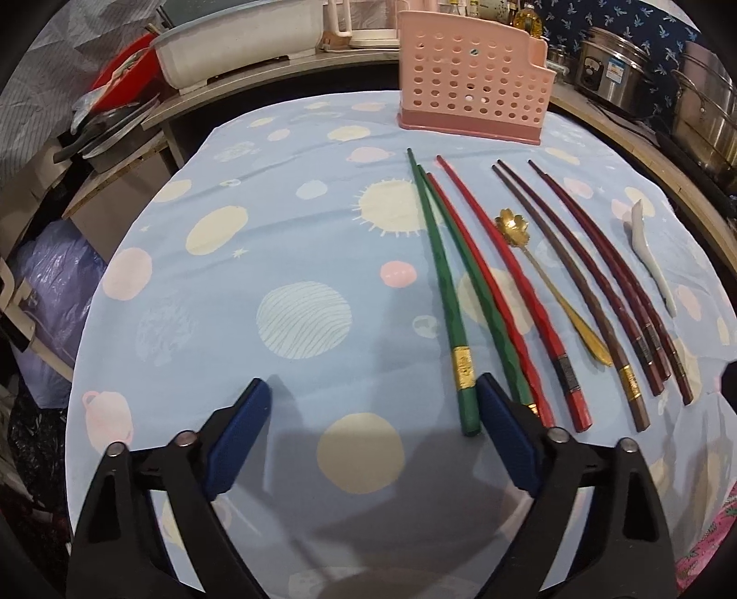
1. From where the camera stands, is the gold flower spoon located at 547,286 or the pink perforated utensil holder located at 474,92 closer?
the gold flower spoon
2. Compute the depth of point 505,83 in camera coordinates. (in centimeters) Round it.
22 centimeters
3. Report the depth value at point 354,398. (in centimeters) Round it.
11 centimeters
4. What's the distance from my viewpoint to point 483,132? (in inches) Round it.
11 inches
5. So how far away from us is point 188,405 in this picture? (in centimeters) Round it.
11 centimeters
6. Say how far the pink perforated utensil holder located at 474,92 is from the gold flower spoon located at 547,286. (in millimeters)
233 millimeters
